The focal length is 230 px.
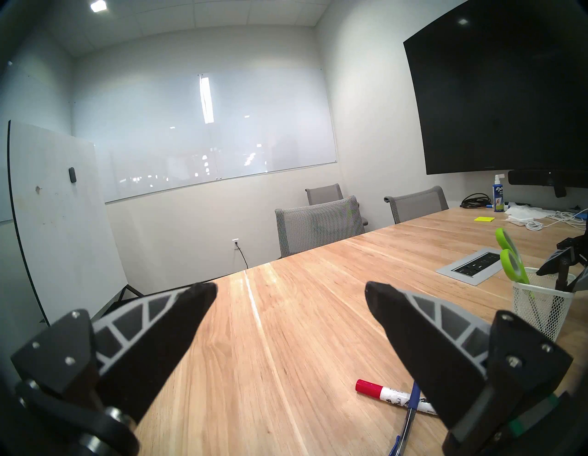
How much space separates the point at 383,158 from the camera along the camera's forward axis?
2.040m

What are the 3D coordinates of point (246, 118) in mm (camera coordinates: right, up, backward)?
(-524, 1217, -2447)

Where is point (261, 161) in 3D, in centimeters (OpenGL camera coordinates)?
(-35.9, 74.4, -254.7)

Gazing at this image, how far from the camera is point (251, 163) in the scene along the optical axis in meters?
2.519

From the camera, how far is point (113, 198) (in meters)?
2.143

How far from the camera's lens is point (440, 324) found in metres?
0.064

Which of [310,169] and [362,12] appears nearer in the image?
[362,12]

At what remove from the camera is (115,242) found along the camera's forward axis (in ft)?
7.205

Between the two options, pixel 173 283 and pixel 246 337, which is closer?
pixel 246 337

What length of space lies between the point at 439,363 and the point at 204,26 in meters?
3.303

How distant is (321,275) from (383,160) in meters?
1.740

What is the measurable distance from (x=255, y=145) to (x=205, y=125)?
1.920 feet

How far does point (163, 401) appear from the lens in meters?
0.298

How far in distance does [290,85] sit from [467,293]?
2822 mm

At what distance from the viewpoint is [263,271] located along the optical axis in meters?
0.803

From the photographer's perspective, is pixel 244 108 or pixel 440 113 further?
pixel 244 108

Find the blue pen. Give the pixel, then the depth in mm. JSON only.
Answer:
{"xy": [410, 414], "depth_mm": 209}

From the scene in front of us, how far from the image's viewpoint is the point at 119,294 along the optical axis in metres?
2.049
